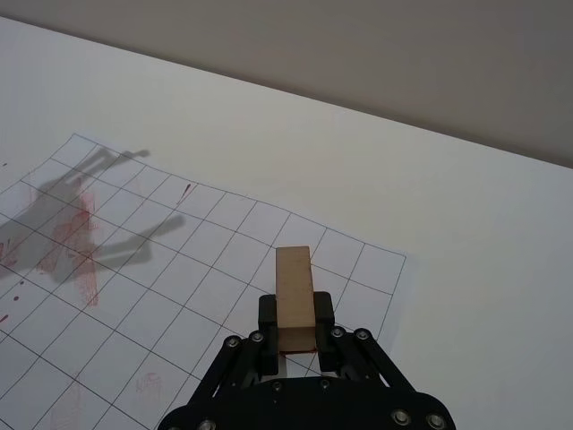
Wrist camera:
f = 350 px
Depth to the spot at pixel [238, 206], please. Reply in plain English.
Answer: Its depth is about 0.247 metres.
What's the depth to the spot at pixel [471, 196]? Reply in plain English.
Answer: Somewhere near 0.234 metres.
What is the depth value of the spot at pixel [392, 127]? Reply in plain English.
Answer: 0.275 metres or so.
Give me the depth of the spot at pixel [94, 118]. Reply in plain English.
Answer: About 0.312 metres.
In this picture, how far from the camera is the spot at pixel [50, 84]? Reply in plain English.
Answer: Looks like 0.345 metres.
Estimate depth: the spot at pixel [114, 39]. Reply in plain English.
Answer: 0.386 metres from the camera.
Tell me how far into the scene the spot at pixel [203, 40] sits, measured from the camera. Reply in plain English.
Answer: It's 0.335 metres away.
